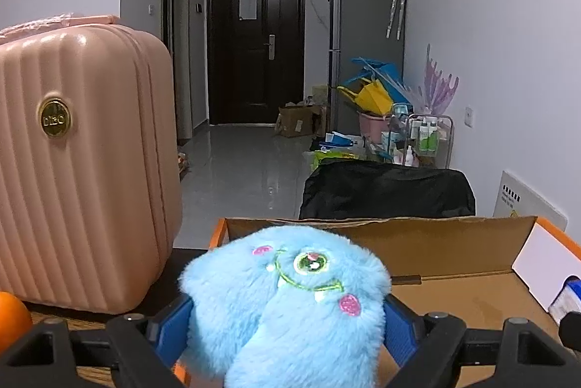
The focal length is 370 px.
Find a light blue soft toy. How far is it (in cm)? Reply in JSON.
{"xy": [293, 324], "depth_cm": 12.0}
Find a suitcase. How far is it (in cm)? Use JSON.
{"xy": [35, 150], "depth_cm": 21.0}
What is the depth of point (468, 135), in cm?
151.7
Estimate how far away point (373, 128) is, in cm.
235.4
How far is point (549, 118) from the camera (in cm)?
90.7
